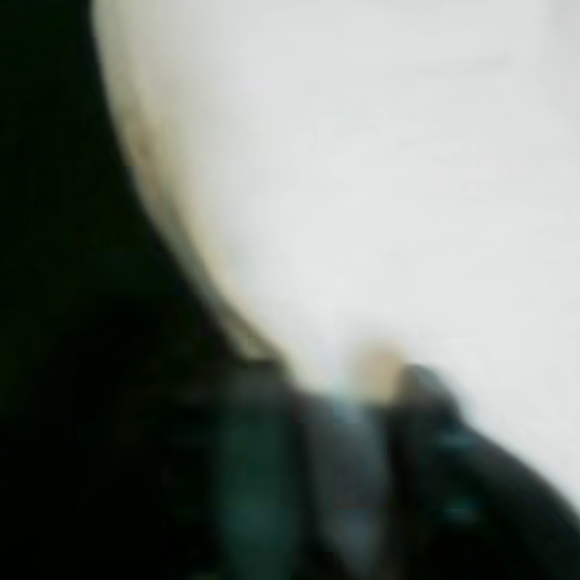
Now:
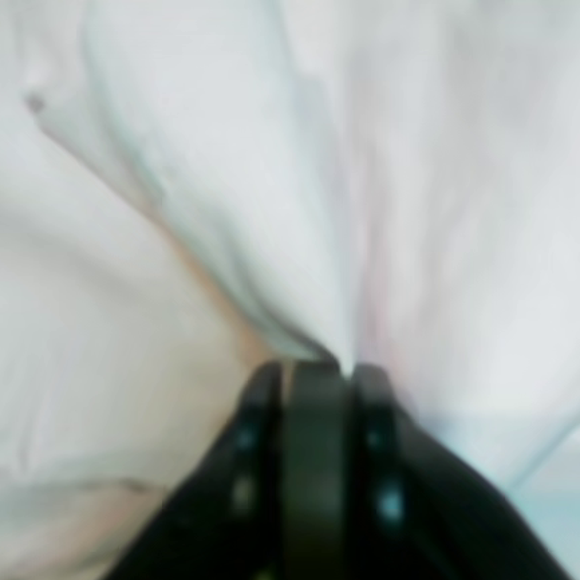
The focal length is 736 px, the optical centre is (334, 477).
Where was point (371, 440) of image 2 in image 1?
on the gripper
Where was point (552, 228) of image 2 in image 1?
out of view
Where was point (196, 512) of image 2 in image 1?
on the gripper
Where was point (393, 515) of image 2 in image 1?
on the gripper
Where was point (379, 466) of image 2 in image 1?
on the gripper
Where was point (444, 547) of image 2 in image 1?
on the gripper
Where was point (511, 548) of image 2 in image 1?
on the gripper
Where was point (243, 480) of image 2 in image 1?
on the gripper
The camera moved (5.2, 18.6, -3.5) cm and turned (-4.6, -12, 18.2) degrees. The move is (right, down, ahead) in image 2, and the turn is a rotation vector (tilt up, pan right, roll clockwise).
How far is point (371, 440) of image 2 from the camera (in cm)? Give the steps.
Match in image 1: it moves with the camera, so can't triangulate
Depth ≈ 9.5 cm
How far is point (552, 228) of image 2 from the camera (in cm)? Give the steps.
Match in image 1: out of view, so can't triangulate
Depth ≈ 13.7 cm
